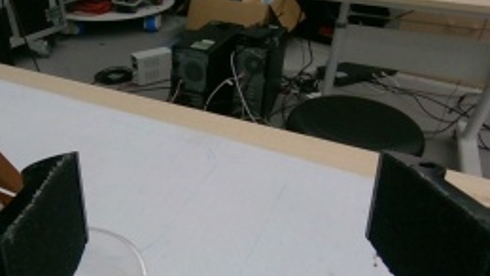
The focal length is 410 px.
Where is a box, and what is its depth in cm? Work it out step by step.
Location: (220, 2)
Endpoints: (190, 7), (300, 9)
Size in pixels = sqrt((300 - 190)**2 + (9 - 7)**2) = 110 px
Real size ~ 70.8 cm
Distance from the camera = focal length * real size / size in pixels = 410 * 70.8 / 110 = 263.9 cm
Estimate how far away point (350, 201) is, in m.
0.369
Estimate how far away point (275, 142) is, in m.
0.461
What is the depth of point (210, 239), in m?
0.330
